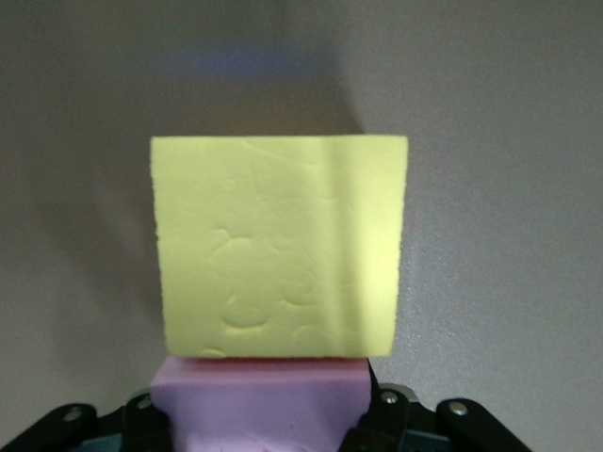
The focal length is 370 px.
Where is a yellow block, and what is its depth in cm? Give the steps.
Position in the image: (279, 228)
Edge pixels: (159, 247), (400, 245)
Size in the image = sqrt((400 - 159)^2 + (247 - 245)^2) = 241 px
Actual size: about 6.1 cm
Depth = focal length * actual size / size in the image = 370 * 6.1 / 241 = 9.4 cm
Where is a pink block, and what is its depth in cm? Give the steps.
Position in the image: (224, 405)
Edge pixels: (154, 404), (368, 404)
Size in the image = 368 - 154 = 214 px
Actual size: about 6.0 cm
Depth = focal length * actual size / size in the image = 370 * 6.0 / 214 = 10.4 cm
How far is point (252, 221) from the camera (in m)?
0.09
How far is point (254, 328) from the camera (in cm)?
9.6
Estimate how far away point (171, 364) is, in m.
0.10
